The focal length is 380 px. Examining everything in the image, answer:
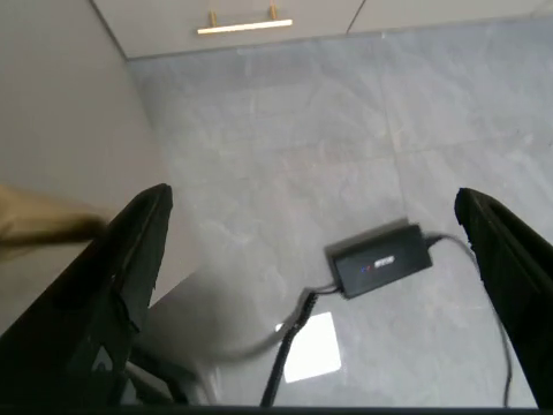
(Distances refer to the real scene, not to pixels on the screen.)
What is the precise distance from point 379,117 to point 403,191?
17.4cm

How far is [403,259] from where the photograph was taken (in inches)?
30.06

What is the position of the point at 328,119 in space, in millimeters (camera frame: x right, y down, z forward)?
(115, -191, 815)

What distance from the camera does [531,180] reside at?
86.4 cm

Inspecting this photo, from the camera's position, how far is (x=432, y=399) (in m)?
0.81

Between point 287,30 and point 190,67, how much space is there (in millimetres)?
214

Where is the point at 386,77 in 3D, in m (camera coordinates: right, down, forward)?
(0.237, -0.279, 0.800)

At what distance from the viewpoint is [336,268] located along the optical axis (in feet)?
2.46

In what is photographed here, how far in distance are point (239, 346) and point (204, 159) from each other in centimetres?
39.0

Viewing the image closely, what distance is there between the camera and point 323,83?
2.601ft

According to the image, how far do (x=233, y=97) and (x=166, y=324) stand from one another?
0.48 m

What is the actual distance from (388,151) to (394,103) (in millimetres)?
107

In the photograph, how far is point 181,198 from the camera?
782mm

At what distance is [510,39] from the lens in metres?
0.83

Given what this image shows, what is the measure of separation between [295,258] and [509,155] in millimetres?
560

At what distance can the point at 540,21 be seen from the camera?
843 millimetres

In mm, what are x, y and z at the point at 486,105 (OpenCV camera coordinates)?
(484, -234, 845)

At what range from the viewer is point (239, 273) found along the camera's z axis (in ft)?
2.55
